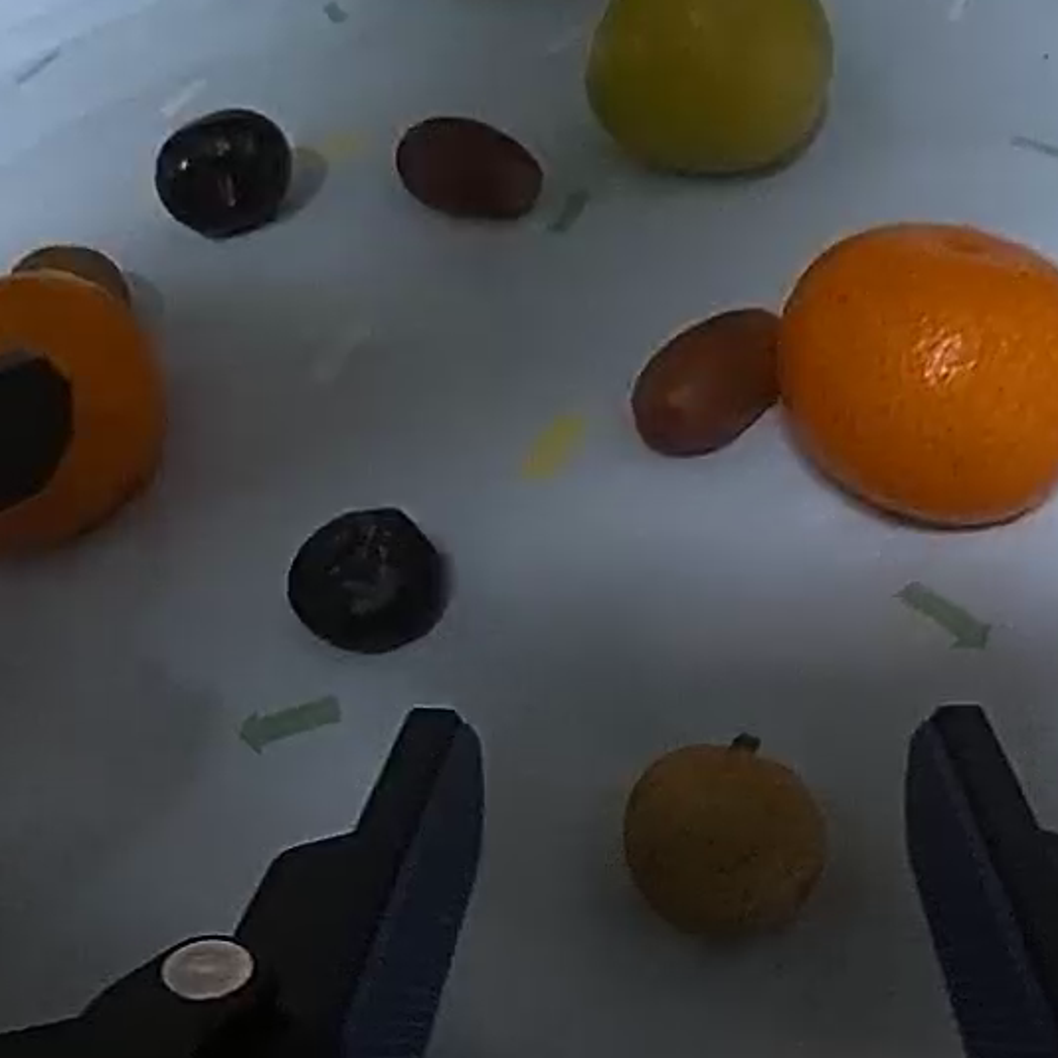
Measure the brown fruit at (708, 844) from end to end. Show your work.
Physical size ~ 2.3 cm
Opposite edges: (621, 859), (828, 825)
Apparent size = sqrt((828 - 621)**2 + (859 - 825)**2) = 210 px
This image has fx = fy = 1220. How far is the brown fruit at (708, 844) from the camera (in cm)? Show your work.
Distance from the camera = focal length * physical size / apparent size = 1220 * 2.3 / 210 = 13.4 cm
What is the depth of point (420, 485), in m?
0.18
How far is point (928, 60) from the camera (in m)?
0.26
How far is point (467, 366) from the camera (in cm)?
20.2
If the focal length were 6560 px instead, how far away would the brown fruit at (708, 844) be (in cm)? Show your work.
Distance from the camera = focal length * physical size / apparent size = 6560 * 2.3 / 210 = 71.8 cm
